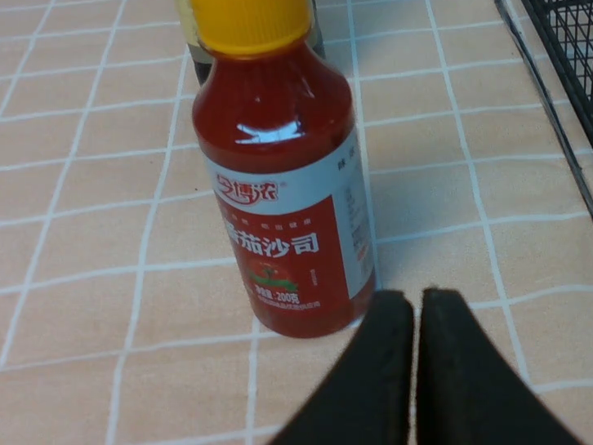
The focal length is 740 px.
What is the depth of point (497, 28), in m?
0.422
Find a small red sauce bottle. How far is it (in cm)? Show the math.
Pixel: (272, 117)
Endpoints: (193, 117), (338, 72)
Size in pixels = √((338 − 193)² + (117 − 72)²) = 152 px
True size ≈ 4.4 cm
Distance from the camera = focal length × true size ÷ size in pixels = 740 × 4.4 ÷ 152 = 21.4 cm
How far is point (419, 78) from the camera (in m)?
0.391
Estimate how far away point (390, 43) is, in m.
0.416
